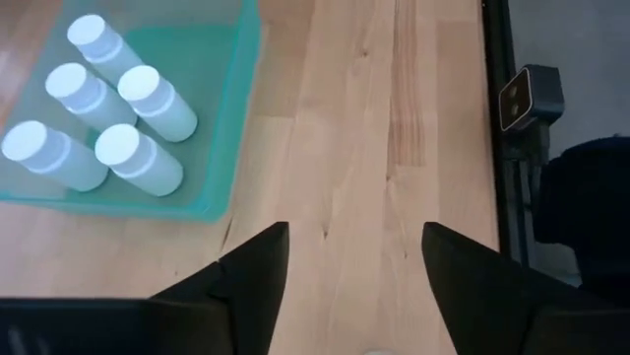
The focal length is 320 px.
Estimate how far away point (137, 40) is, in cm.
38.8
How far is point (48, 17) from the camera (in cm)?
41.9
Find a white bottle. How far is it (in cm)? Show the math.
Pixel: (40, 147)
Edge pixels: (46, 175), (65, 134)
Apparent size = sqrt((65 - 46)**2 + (175 - 134)**2) = 45 px
Actual size ~ 3.7 cm
Distance from the camera = focal length * actual size / apparent size = 320 * 3.7 / 45 = 26.3 cm
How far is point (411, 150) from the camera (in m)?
0.310
